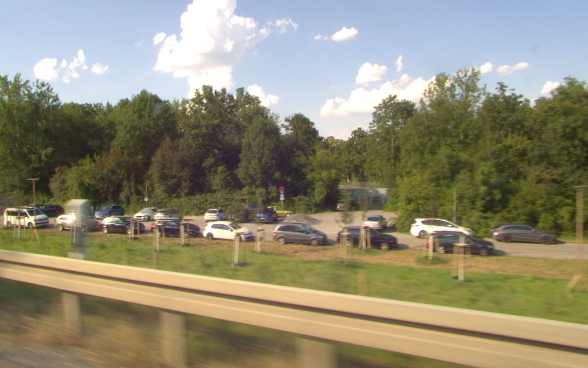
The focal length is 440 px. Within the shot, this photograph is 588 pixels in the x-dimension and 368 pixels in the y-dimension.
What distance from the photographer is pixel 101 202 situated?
59.8 meters

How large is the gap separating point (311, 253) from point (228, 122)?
151 ft

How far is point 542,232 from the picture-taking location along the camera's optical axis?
117ft

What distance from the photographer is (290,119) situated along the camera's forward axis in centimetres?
6969

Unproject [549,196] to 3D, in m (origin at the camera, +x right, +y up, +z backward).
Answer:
(21.90, -0.99, -39.96)

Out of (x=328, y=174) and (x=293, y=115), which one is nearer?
(x=328, y=174)

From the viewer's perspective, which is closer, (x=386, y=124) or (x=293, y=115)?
(x=386, y=124)

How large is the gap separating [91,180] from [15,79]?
21.1 m

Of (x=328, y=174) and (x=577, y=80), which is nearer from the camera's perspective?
(x=577, y=80)

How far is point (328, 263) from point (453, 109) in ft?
102

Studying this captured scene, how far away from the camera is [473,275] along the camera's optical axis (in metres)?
23.5

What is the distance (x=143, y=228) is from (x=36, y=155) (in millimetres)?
35747

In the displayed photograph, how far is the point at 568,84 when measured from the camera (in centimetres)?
4190

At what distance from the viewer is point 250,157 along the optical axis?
61.2 meters

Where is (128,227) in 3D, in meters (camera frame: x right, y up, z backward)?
(-15.44, -3.92, -39.81)

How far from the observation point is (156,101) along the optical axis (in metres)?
68.0

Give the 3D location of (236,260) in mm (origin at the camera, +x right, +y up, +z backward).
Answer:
(-3189, -4055, -24049)

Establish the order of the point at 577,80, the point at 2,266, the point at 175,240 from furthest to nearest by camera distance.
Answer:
1. the point at 577,80
2. the point at 175,240
3. the point at 2,266

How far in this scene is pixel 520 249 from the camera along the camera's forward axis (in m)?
34.3

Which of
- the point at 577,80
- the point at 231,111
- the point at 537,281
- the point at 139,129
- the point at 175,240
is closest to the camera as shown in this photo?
the point at 537,281

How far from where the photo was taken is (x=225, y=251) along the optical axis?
28.5 metres

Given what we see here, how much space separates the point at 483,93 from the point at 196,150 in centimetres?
3873

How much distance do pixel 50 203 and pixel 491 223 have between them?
5801cm
